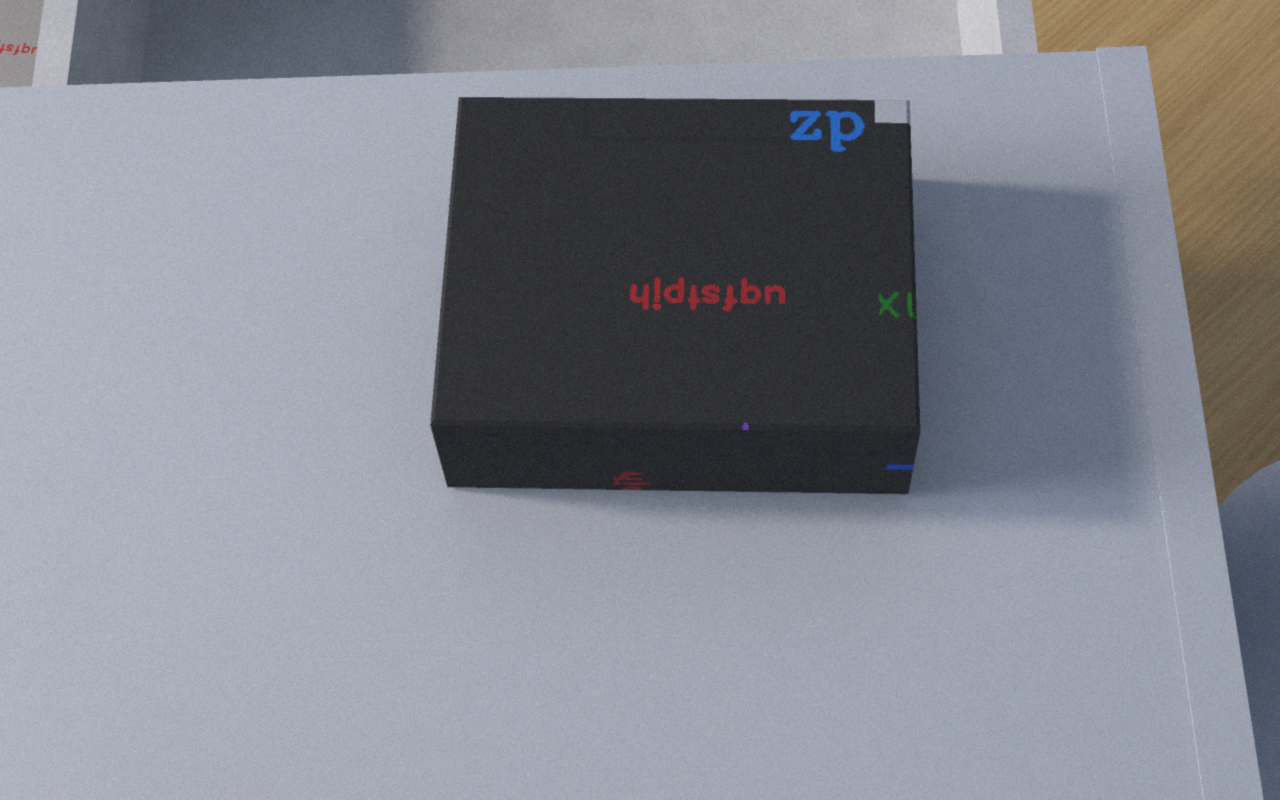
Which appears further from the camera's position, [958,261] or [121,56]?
[121,56]

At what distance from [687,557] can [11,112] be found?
0.580 feet

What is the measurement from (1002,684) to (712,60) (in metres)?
0.219

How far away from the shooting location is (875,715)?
37.8cm

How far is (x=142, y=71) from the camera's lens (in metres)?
0.546

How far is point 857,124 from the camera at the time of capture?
40.2cm

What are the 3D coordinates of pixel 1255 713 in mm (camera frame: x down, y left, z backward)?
(72, -142, -481)

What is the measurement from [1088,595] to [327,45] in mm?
264

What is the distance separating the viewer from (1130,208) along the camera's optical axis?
0.424 meters

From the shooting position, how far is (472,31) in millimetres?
548

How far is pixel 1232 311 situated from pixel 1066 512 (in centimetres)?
43.2

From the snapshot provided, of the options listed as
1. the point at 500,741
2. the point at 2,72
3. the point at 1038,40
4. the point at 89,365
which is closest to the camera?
the point at 500,741

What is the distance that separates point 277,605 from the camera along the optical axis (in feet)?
1.285

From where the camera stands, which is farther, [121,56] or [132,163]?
[121,56]

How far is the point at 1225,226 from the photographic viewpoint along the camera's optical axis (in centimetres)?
81.5

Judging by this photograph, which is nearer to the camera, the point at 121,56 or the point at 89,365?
the point at 89,365

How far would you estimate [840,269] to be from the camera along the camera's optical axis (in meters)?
0.388

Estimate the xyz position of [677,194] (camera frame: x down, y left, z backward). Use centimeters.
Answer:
(-3.9, -0.7, -39.6)

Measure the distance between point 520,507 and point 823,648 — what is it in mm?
64

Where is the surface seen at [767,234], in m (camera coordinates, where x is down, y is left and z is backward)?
(-0.031, -0.024, -0.392)

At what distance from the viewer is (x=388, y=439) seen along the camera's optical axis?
0.407 meters

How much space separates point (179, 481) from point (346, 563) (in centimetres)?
3.8

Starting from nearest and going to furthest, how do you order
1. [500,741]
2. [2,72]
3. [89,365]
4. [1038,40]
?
[500,741] < [89,365] < [2,72] < [1038,40]
